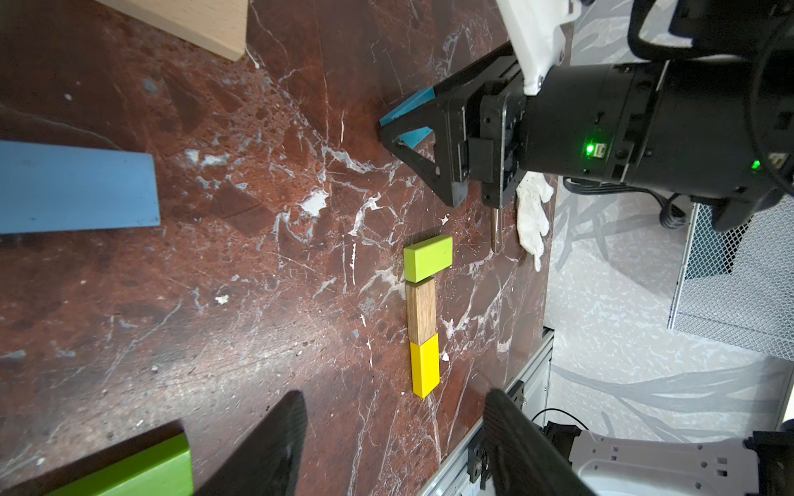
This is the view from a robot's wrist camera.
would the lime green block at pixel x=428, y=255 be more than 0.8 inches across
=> Yes
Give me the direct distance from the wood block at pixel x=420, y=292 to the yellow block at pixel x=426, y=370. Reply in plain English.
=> Best guess: 3.3 inches.
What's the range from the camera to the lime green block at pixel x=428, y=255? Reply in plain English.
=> Somewhere near 10.5 inches.
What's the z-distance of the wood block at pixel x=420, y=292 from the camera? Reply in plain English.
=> It's roughly 10.4 inches from the lens.
